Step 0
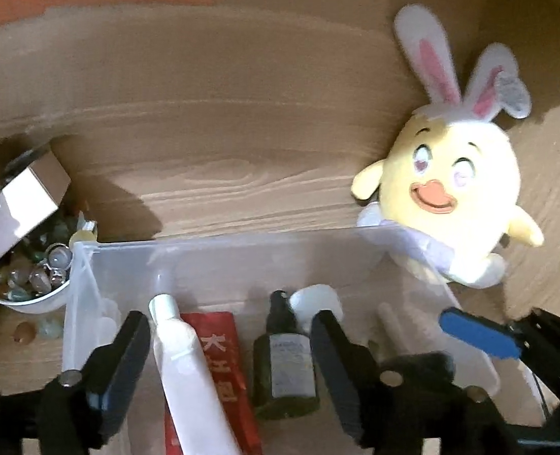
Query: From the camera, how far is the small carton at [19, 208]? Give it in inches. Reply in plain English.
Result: The small carton at [19, 208] sits about 5.6 in away.
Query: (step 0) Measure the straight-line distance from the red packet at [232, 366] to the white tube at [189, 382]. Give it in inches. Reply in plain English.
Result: 1.5 in or so.
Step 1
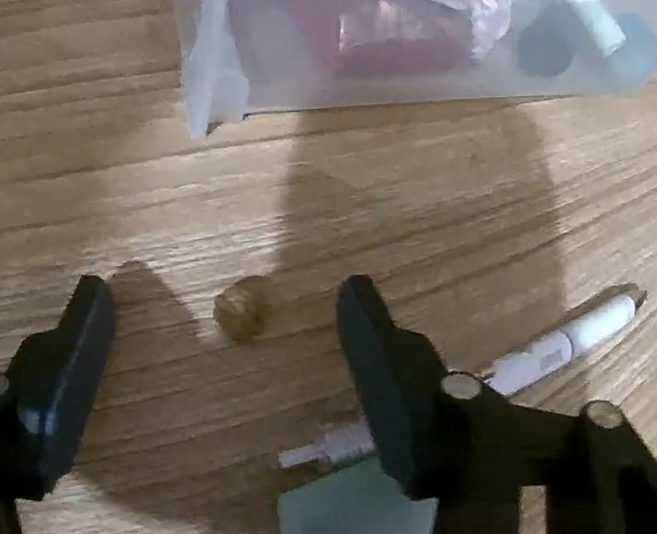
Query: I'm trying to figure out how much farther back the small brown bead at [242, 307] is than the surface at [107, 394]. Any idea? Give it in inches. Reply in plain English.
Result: The small brown bead at [242, 307] sits 0.8 in further back.
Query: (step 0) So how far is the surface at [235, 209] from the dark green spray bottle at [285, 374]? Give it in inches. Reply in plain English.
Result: About 7.4 in.
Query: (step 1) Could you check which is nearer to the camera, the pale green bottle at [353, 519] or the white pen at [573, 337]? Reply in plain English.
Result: the pale green bottle
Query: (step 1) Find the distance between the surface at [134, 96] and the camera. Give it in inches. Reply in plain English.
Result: 6.1 in from the camera.
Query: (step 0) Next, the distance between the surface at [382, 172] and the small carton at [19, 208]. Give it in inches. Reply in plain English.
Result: That's roughly 13.5 in.
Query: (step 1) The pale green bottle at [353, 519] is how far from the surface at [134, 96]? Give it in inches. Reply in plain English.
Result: Just about 5.6 in.
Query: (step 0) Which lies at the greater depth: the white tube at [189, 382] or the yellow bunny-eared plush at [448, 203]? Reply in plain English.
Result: The farther one is the yellow bunny-eared plush.
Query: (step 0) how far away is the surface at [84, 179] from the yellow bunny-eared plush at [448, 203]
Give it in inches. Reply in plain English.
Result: Approximately 12.5 in.
